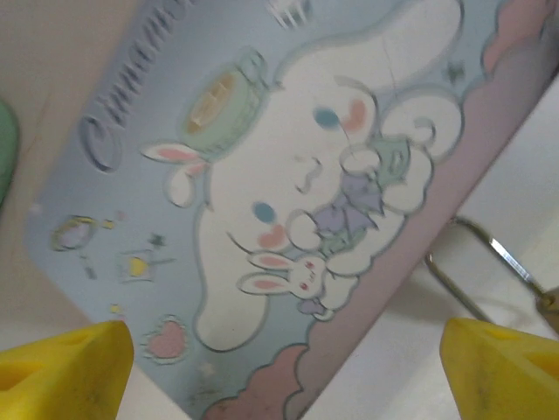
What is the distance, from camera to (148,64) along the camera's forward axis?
118mm

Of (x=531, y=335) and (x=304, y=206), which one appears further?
(x=304, y=206)

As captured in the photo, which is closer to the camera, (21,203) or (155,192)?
(155,192)

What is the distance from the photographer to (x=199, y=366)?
113 millimetres

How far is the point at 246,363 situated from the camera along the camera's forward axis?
10.8cm

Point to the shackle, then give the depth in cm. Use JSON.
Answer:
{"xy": [472, 263], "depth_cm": 15.8}

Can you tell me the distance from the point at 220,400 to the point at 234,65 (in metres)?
0.109

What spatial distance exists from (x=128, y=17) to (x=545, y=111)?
23.4 centimetres

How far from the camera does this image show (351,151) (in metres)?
0.100

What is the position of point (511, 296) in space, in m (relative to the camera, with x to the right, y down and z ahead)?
(0.104, 0.039, 0.153)

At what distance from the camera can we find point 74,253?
128 millimetres

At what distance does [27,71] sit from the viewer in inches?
9.30

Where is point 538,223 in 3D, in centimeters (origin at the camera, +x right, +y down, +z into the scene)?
(11.4, 0.6, 15.0)

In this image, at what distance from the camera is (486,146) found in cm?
8.9

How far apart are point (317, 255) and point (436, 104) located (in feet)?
0.174

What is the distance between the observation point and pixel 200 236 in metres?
0.113

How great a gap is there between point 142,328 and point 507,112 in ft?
0.423

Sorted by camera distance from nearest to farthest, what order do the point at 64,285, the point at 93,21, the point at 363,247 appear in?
the point at 363,247
the point at 64,285
the point at 93,21
